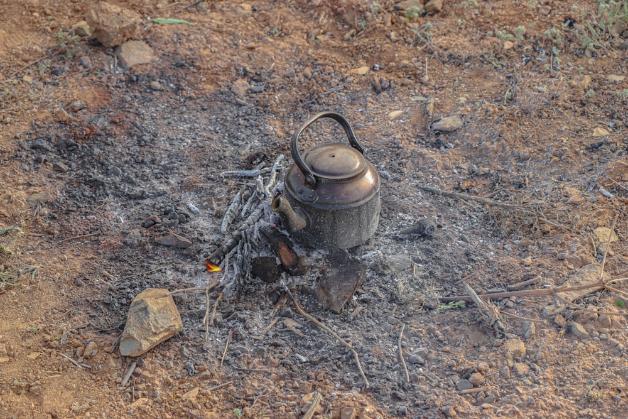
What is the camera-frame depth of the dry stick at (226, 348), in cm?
314.3
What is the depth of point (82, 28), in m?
5.359
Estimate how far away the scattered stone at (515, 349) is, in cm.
303.5
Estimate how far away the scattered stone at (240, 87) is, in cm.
513.3
